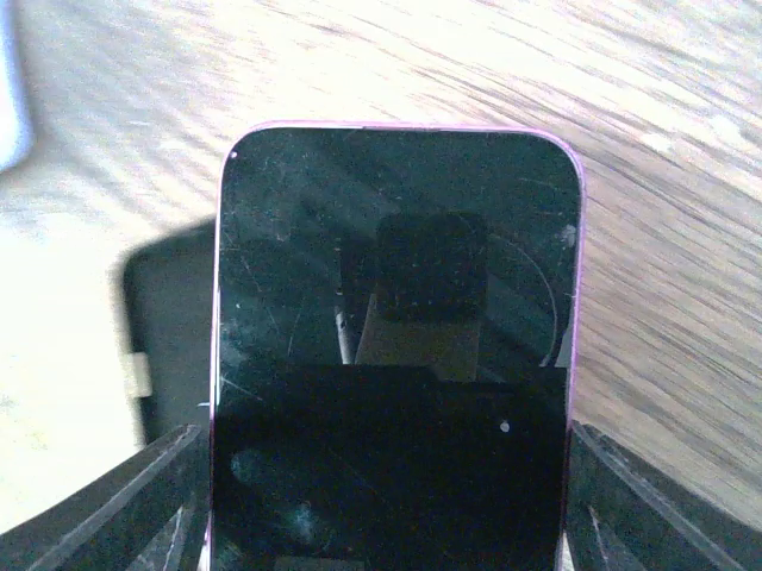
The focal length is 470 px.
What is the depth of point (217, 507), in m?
0.09
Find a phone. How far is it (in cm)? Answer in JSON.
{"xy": [398, 262], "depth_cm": 8.9}
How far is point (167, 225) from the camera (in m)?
0.21
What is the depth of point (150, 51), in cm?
23.2
